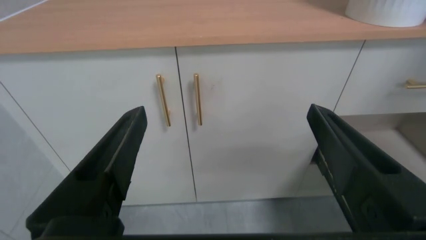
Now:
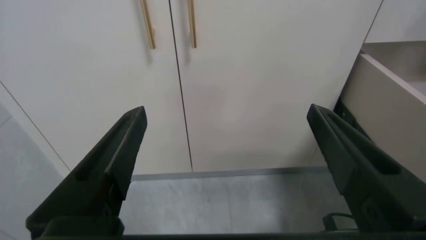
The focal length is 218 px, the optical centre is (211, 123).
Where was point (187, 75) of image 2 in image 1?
[194, 138]
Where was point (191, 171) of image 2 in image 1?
[195, 200]
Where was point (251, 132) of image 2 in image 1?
[246, 173]
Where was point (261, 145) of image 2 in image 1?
[255, 181]
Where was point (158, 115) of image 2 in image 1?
[169, 163]
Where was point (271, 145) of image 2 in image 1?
[262, 181]
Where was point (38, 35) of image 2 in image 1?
[80, 114]
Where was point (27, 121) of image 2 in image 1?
[63, 168]
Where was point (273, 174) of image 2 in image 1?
[265, 200]
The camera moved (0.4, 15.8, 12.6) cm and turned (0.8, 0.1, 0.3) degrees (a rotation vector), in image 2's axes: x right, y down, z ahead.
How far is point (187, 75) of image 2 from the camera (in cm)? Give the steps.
In image 1: (194, 138)
Lens distortion: small
With the camera's turn undone = (194, 138) rotated by (-0.8, -0.1, -0.3) degrees = (194, 141)
Parallax in y = 141 - 75 = 66 px
Pixels from centre = 141 - 123 = 18 px
Depth = (focal length * move down - pixels from centre * move ahead) / parallax = (218 * 15.8 - 18 * 12.6) / 66 = (3444.4 - 226.8) / 66 = 3217.6 / 66 = 48.8 cm
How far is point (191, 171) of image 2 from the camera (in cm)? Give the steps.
In image 1: (195, 200)
Lens distortion: small
With the camera's turn undone = (195, 200) rotated by (-0.8, -0.1, -0.3) degrees = (195, 204)
Parallax in y = 204 - 171 = 33 px
Pixels from centre = 204 - 123 = 81 px
Depth = (focal length * move down - pixels from centre * move ahead) / parallax = (218 * 15.8 - 81 * 12.6) / 33 = (3444.4 - 1020.6) / 33 = 2423.8 / 33 = 73.4 cm
